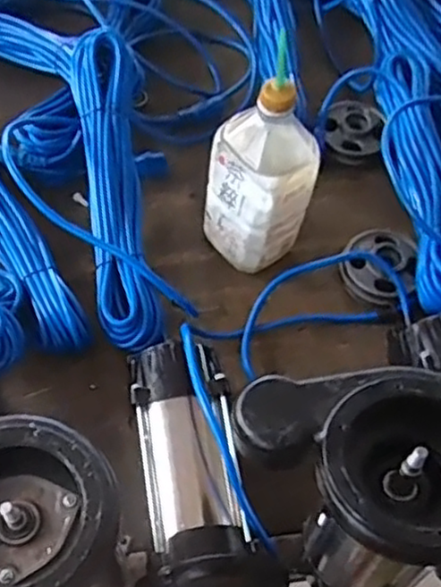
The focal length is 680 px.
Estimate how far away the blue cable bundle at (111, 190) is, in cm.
72.5
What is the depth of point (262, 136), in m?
0.645
